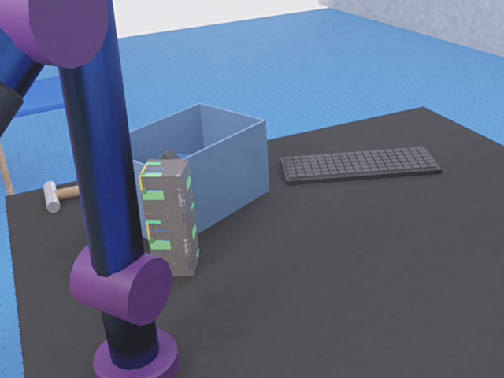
Question: Camera distance of the box at (170, 213), in m?
Answer: The depth is 1.0 meters.

Question: Camera distance of the surface at (227, 190), in m?
Answer: The depth is 1.3 meters.

Question: Camera distance of the keyboard at (358, 165), in m?
Answer: The depth is 1.4 meters.

